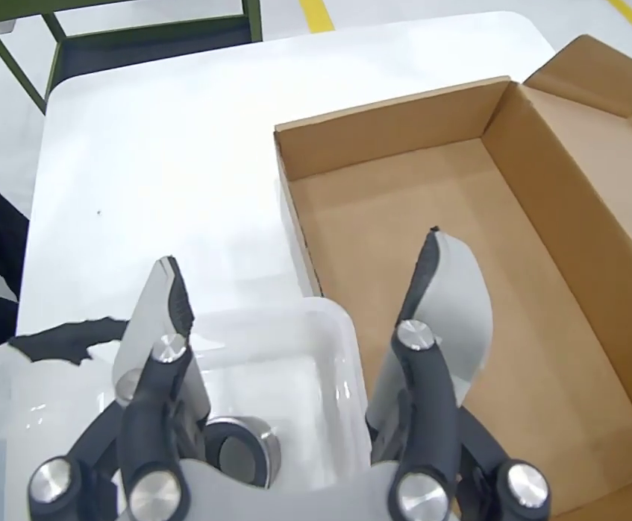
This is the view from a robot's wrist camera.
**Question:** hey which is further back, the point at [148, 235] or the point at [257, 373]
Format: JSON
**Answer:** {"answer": "point at [148, 235]"}

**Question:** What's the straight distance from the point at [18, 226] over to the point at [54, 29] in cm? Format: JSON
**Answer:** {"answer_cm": 83.7}

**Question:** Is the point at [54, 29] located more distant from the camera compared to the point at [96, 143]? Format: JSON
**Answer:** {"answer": true}

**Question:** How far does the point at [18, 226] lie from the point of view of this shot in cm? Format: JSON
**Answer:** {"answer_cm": 66.5}

